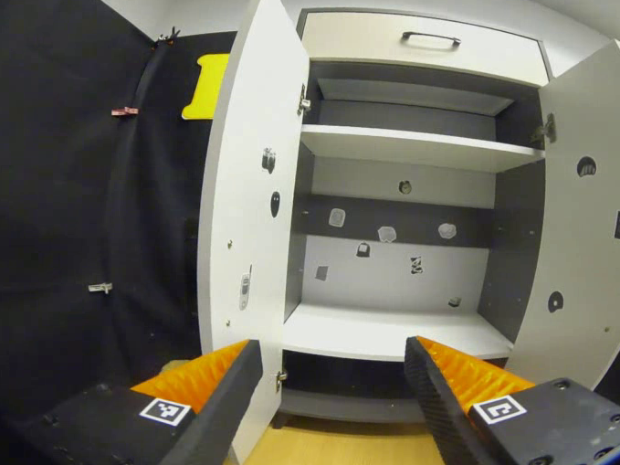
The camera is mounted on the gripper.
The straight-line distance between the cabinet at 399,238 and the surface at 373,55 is 51.7 cm.
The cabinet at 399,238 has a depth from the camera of 75.1 cm.
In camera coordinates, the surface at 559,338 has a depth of 30.5 cm.
